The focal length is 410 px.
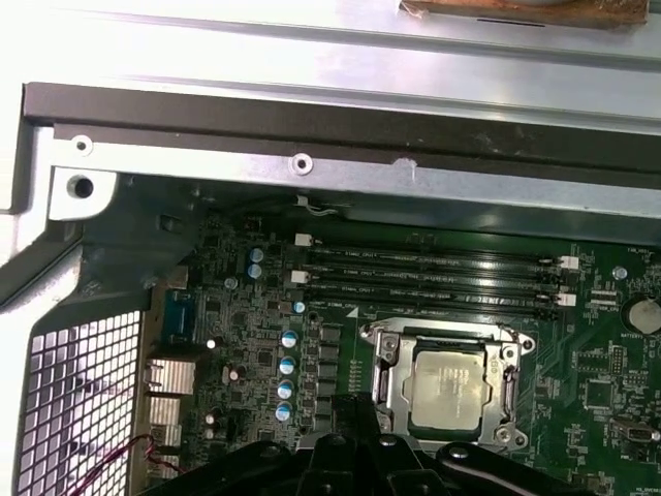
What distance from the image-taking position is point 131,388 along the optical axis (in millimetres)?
198

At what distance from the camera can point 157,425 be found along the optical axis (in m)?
0.221

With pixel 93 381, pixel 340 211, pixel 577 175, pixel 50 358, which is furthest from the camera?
pixel 340 211

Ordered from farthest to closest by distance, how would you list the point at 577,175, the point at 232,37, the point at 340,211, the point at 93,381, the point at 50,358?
the point at 232,37, the point at 340,211, the point at 93,381, the point at 50,358, the point at 577,175

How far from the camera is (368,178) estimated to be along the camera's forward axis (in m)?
0.091

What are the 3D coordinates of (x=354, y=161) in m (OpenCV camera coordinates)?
(0.006, -0.020, 0.091)

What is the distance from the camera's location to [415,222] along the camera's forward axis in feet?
0.772

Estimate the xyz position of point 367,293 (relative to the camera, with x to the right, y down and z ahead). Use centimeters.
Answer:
(2.2, 2.4, 23.8)

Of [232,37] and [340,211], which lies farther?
[232,37]

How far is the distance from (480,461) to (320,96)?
230 mm

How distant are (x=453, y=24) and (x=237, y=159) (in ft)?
0.789

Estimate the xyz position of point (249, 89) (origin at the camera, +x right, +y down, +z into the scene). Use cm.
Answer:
(-5.2, -10.7, 26.8)

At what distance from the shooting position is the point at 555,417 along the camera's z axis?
0.781ft

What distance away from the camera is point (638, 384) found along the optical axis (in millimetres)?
239

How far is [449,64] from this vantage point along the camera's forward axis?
0.267 meters

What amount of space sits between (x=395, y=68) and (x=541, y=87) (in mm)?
98

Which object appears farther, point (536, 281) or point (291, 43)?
point (291, 43)

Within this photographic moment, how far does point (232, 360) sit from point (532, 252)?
0.186 metres

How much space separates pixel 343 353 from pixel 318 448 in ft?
0.436

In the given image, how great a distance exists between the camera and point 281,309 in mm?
237

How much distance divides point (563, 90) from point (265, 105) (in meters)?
0.256

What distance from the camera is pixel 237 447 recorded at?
0.237 m

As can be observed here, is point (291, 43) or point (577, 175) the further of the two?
point (291, 43)
